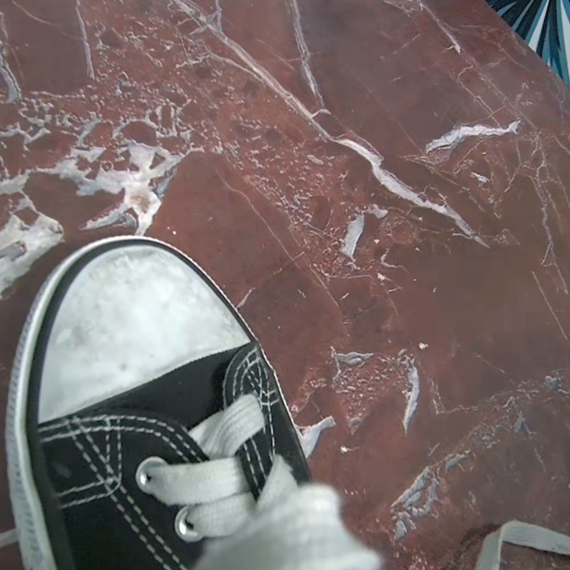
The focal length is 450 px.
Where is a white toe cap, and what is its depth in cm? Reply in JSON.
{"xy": [131, 322], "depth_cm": 14.1}
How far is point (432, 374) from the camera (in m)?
0.229
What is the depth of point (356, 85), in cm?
31.3
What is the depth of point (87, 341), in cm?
13.6
